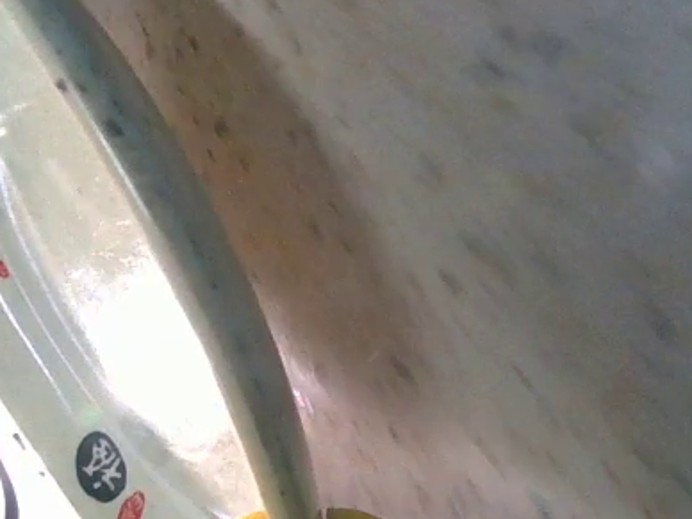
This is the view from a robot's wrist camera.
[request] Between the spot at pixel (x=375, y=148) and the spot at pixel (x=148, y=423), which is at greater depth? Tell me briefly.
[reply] My answer is the spot at pixel (x=148, y=423).
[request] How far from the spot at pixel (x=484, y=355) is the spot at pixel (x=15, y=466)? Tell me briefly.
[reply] Approximately 36.2cm.
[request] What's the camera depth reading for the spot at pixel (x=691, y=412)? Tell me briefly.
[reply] That's 7.3cm.
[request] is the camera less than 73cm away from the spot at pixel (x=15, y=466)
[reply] yes
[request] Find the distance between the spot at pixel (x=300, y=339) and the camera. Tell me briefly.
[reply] About 11.9cm.
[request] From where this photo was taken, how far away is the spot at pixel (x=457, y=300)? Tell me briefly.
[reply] Looks like 9.0cm.
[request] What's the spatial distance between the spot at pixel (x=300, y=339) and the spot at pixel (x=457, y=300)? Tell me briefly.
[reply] I'd say 3.7cm.
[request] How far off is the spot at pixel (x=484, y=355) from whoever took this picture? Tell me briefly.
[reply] Estimated at 9.1cm.
